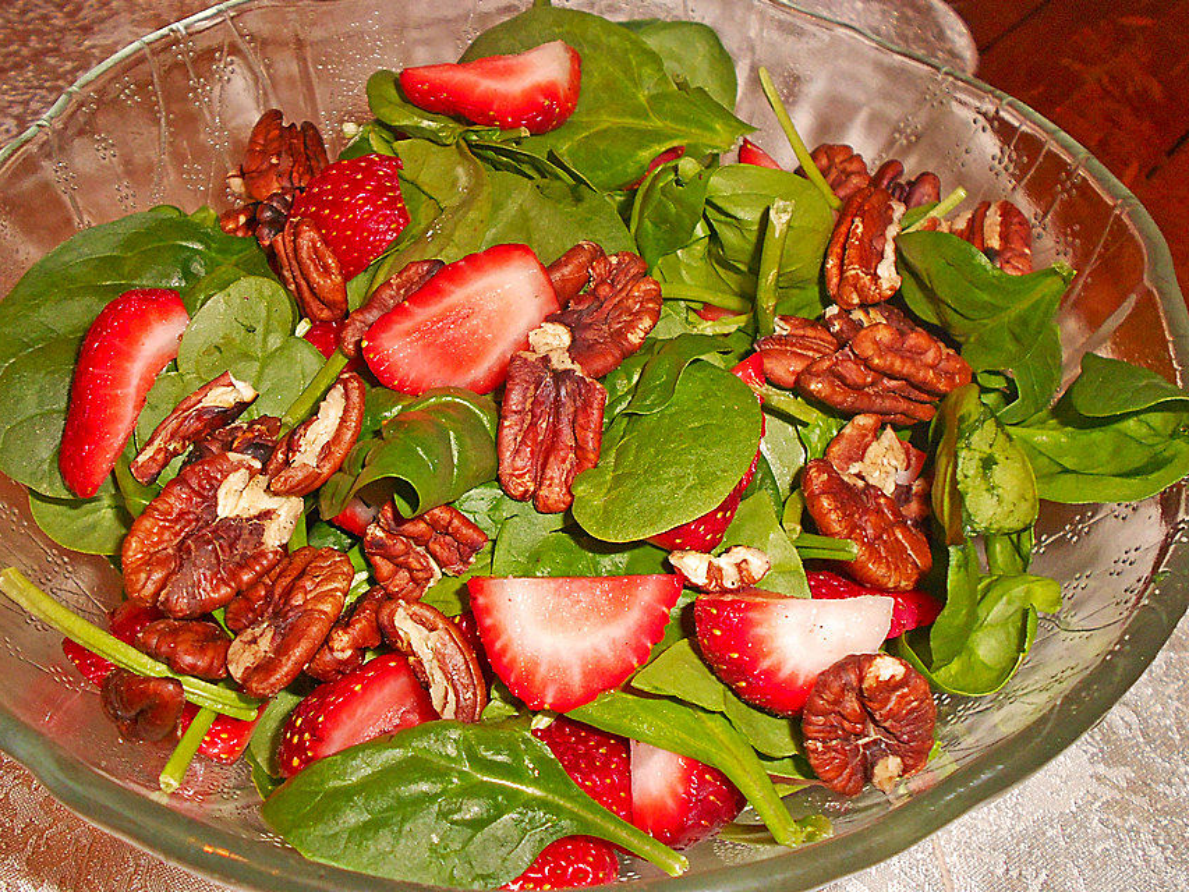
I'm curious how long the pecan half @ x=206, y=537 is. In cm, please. Roughly 2.9 cm at its longest.
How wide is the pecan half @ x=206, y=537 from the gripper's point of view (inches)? It's about 0.8 in across.
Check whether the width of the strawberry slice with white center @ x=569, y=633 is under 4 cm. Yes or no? yes
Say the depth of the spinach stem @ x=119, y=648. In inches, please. About 9.5 in from the camera.
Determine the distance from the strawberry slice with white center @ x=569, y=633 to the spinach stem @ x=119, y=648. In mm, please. Just about 72 mm.
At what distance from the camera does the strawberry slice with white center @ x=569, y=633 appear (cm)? It's 23.2 cm away.
